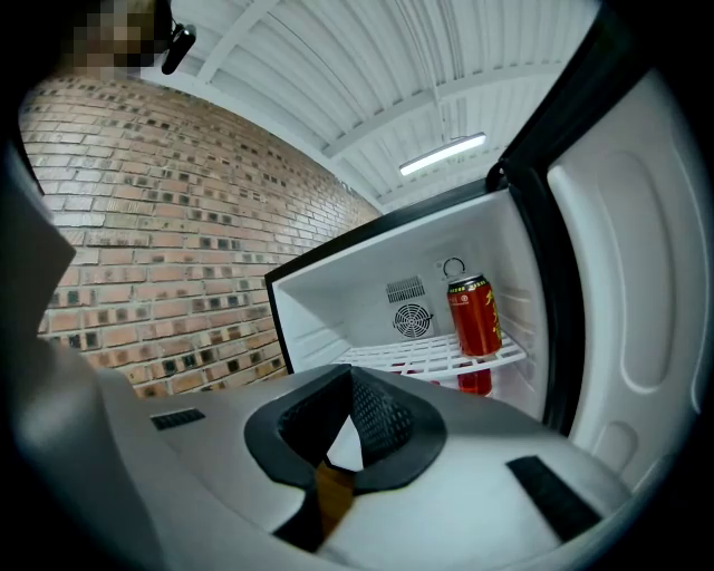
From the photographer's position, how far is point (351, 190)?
1838mm

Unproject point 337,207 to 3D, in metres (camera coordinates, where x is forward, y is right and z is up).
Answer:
(1.459, -0.185, 0.680)

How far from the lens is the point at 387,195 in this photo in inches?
110.62

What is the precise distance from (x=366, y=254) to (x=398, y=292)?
185 millimetres

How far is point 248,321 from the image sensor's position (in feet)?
1.95

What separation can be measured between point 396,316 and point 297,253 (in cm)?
72.9

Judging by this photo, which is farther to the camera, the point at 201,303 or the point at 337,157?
the point at 337,157

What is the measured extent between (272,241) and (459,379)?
0.90 metres

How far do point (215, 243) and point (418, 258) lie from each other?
2.374ft

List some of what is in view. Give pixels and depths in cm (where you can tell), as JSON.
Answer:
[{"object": "wire shelf", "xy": [414, 354]}, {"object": "red can", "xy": [473, 316], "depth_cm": 19.6}]

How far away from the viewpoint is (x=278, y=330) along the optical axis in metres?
0.29

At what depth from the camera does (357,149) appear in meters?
1.67

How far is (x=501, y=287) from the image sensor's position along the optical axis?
211mm

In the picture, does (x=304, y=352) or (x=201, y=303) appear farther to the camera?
(x=201, y=303)

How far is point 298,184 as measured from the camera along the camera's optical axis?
1.05 metres

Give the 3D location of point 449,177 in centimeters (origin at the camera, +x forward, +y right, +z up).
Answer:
(238.1, 154.5, 177.1)

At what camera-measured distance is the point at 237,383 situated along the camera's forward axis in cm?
48.4

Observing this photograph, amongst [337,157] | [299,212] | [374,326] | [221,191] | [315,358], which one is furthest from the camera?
[337,157]
